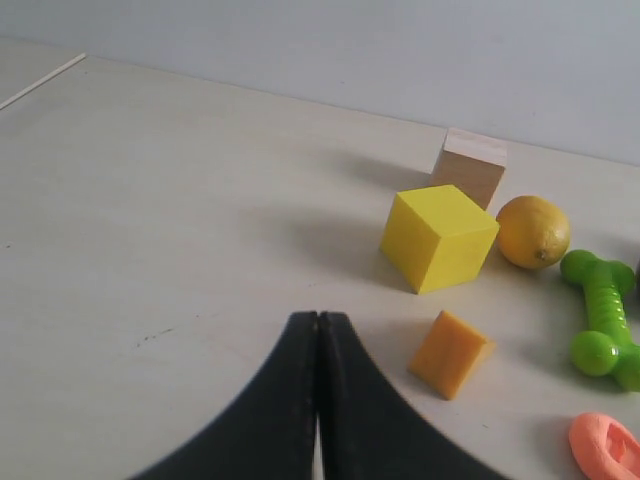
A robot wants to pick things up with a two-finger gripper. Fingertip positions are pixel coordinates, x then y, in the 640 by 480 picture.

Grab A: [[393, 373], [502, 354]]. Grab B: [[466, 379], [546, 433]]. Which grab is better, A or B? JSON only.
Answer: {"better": "A", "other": "finger_hits_object"}

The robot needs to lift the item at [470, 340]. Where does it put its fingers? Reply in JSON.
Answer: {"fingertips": [[402, 324], [495, 400]]}

